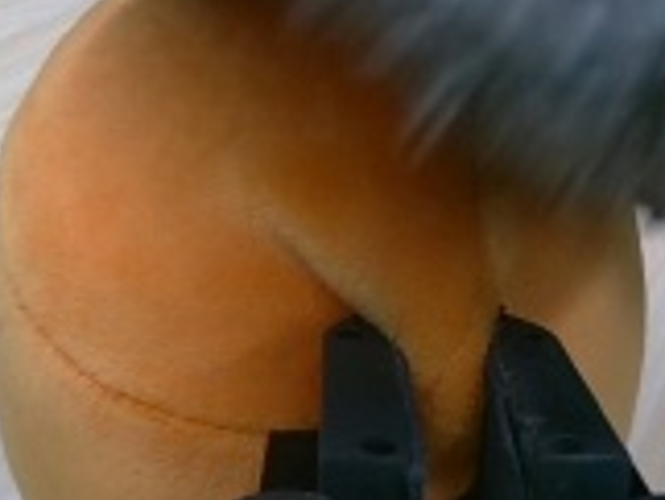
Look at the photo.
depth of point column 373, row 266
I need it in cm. 10.1 centimetres.
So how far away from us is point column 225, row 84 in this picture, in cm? 10.5 centimetres.
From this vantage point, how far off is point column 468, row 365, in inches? 3.9 inches.
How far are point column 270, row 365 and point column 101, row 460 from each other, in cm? 2.6 centimetres.
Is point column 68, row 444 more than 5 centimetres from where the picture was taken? Yes.
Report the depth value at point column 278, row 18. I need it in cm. 10.6 centimetres.
